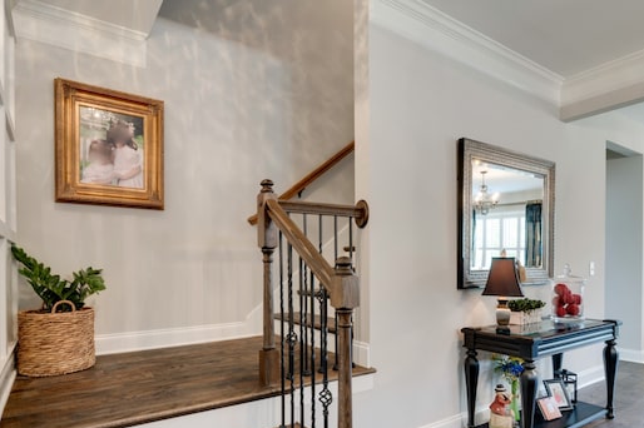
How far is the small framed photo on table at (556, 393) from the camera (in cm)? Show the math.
Edge pixels: (552, 379), (563, 411)
True span: about 25.5 cm
Span in the image = sqrt((563 - 552)^2 + (411 - 379)^2) = 34 px
Focal length: about 400 px
Depth = focal length * true span / span in the image = 400 * 25.5 / 34 = 300.0 cm
